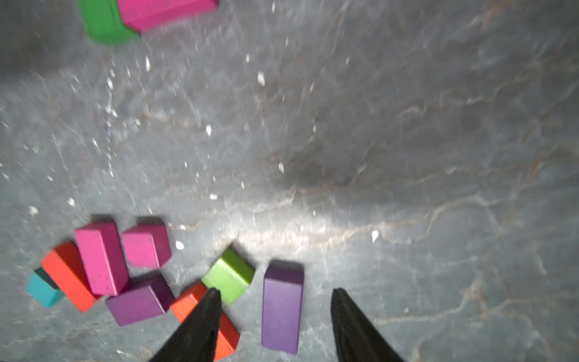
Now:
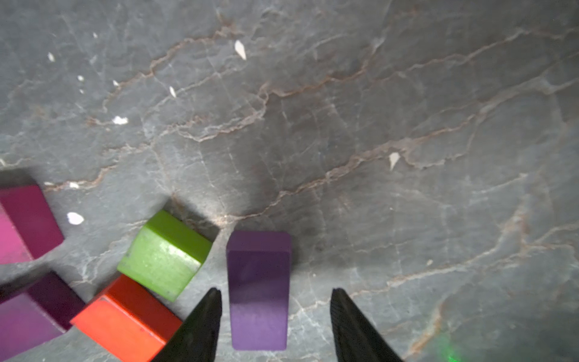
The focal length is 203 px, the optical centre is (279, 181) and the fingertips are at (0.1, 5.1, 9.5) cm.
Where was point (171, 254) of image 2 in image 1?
[231, 276]
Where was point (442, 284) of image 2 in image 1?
[418, 329]
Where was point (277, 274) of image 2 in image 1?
[294, 299]
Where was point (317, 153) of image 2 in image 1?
[323, 226]
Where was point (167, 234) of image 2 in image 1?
[231, 264]
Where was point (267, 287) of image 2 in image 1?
[287, 306]
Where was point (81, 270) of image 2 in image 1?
[176, 276]
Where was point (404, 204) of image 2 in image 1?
[384, 265]
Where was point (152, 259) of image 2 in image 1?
[221, 277]
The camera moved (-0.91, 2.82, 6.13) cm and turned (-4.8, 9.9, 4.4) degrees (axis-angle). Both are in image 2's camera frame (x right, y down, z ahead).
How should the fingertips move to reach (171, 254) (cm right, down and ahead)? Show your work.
Match in image 1: (231, 276)
Lens distortion: small
Without the rotation = (231, 276) rotated by (4.8, -9.9, -4.4) degrees = (202, 265)
Shift in x = 202 - 171 = 31 px
Pixels from centre = 202 - 279 = -77 px
Depth = (focal length * move right - pixels from centre * move ahead) / shift = (203 * (-0.91) - (-77) * 6.13) / 31 = (-184.73 - (-472.01)) / 31 = 287.28 / 31 = 9.3 cm
Right of the camera ~ -4.9 cm
Down from the camera ~ 3.1 cm
From the fingertips = (right, down, depth) - fingertips = (-4.9, 3.1, 9.3) - (0.1, 5.1, 9.5) = (-5.0, -2.0, -0.2) cm
Is that point where the fingertips would close? no
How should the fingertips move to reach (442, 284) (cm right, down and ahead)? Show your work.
Match in image 1: (418, 329)
Lens distortion: small
Without the rotation = (418, 329) rotated by (4.8, -9.9, -4.4) degrees = (375, 284)
Shift in x = 375 - 442 = -67 px
Pixels from centre = 375 - 279 = 96 px
Depth = (focal length * move right - pixels from centre * move ahead) / shift = (203 * (-0.91) - 96 * 6.13) / (-67) = (-184.73 - 588.48) / (-67) = -773.21 / (-67) = 11.5 cm
Right of the camera ~ 9.3 cm
Down from the camera ~ 5.4 cm
From the fingertips = (right, down, depth) - fingertips = (9.3, 5.4, 11.5) - (0.1, 5.1, 9.5) = (9.2, 0.3, 2.0) cm
Is that point where the fingertips would close? no
